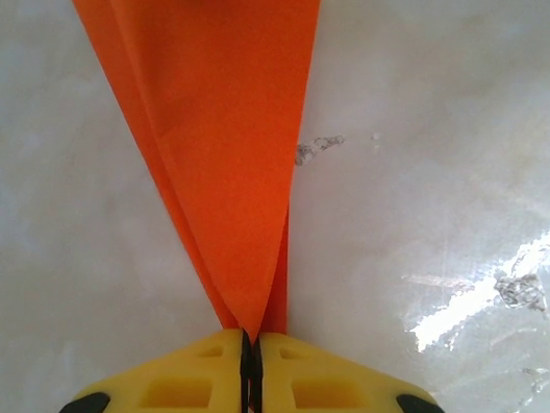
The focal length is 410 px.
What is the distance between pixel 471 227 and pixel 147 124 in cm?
7.5

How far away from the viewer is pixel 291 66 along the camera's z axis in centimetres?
8.8

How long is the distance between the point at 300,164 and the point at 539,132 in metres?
0.05

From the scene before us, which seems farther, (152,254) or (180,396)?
(152,254)

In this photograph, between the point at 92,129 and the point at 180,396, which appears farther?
the point at 92,129

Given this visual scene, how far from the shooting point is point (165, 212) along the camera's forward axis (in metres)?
0.09

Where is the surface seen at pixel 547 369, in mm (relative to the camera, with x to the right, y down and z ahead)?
(59, 35, 92)

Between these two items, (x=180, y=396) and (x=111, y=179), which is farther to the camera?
(x=111, y=179)

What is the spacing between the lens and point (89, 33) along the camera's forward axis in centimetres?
9.1

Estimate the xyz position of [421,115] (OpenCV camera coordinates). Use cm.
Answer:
(3.1, -2.0, 9.0)

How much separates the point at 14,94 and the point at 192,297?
6.5 centimetres

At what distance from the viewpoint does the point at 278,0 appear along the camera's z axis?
0.284 ft

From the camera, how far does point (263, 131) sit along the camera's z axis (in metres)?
0.09

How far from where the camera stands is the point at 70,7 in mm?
92

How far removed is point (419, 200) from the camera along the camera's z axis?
91 mm

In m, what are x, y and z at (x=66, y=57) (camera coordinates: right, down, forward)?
(-0.049, -0.035, 0.092)

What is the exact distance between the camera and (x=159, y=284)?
9.5 centimetres

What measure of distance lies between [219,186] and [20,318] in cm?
6.1

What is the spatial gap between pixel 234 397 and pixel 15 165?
0.250ft

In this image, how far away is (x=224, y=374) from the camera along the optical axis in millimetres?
70

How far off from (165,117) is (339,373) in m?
0.06
